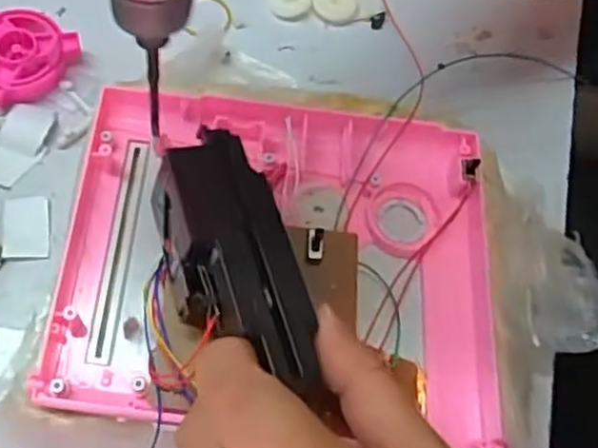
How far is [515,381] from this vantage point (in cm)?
27.5

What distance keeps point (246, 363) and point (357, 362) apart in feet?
0.161

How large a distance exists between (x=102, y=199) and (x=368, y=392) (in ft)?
0.428

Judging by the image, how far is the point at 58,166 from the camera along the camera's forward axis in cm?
31.2

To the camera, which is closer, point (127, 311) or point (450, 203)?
point (127, 311)

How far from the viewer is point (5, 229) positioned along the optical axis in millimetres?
297

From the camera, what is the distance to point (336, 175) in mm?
299

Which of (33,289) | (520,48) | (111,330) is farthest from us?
(520,48)

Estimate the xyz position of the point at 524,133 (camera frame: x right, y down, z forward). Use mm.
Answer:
(113, -48, 373)

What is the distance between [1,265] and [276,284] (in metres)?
0.133

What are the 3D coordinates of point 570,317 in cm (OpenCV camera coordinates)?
(10.5, 3.5, 29.8)

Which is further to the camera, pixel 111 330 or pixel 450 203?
pixel 450 203

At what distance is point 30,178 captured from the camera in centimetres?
30.9

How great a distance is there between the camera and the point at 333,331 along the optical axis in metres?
0.231

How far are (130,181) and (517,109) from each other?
8.15 inches

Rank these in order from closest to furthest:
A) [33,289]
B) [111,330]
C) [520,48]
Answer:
[111,330] → [33,289] → [520,48]

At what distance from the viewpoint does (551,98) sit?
37.5 centimetres

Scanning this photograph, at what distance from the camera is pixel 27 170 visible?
1.015 feet

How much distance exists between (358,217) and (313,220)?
0.019m

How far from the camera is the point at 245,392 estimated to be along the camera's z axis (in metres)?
0.183

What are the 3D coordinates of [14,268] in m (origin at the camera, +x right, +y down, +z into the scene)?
(-0.125, 0.020, 0.292)
